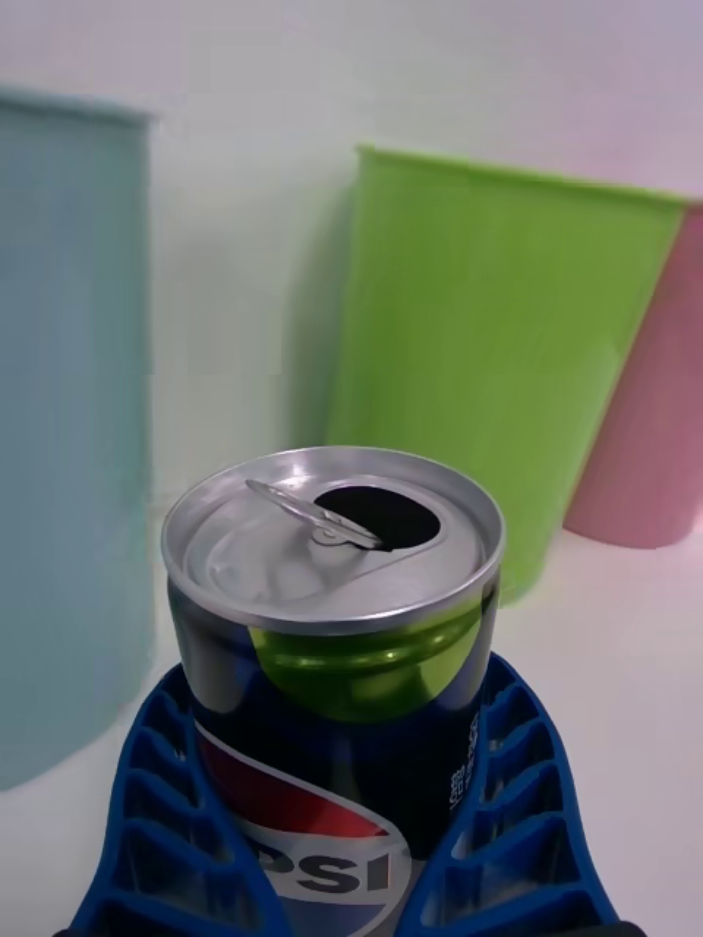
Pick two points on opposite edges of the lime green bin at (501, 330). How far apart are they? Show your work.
Physical size ≈ 14.1 cm
Edge pixels: (342, 357), (607, 400)
Apparent size = √((607 - 342)² + (400 - 357)²) = 268 px
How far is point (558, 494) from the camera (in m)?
0.320
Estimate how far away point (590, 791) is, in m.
0.247
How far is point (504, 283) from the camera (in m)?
0.244
